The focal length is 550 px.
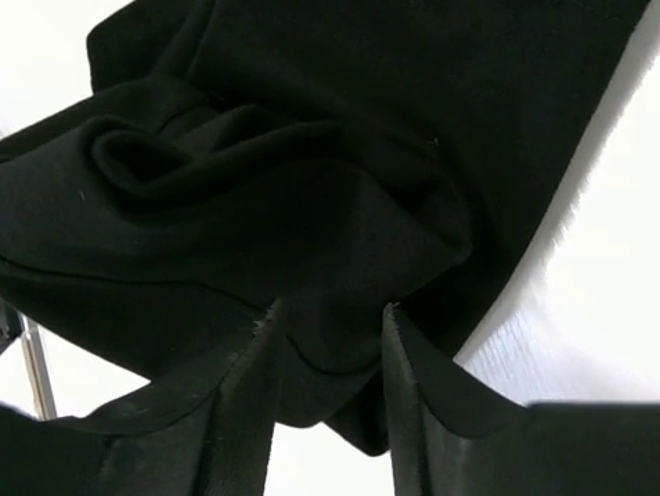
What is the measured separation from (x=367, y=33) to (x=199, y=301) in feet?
0.353

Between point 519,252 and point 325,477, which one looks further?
point 325,477

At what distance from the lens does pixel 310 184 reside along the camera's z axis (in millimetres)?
177

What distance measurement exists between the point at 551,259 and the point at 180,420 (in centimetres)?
13.0

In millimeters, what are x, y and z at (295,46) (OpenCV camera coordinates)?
(-13, -74, 199)

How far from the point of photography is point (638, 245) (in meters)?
0.147

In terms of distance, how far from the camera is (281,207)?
0.175 meters

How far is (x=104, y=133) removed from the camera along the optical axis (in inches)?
6.19

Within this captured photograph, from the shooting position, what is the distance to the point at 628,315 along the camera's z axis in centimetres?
15.0

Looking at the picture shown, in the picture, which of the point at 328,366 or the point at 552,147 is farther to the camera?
the point at 328,366

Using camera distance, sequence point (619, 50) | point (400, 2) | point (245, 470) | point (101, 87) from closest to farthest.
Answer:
point (245, 470)
point (619, 50)
point (400, 2)
point (101, 87)

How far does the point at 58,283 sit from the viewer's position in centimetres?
17.7

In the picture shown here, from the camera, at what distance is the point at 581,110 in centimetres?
14.2

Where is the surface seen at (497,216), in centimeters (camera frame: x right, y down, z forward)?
(5.2, -1.0, 16.6)

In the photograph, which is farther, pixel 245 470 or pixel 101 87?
pixel 101 87

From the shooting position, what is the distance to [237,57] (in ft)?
0.688

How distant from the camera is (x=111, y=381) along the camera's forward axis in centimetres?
35.4

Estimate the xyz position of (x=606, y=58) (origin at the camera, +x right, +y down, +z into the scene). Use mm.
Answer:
(73, -50, 138)

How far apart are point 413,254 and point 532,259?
3.8cm

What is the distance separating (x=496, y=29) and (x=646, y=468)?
15.6 cm

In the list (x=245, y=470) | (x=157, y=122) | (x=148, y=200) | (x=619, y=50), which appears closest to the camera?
(x=245, y=470)

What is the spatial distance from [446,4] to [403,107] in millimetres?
35
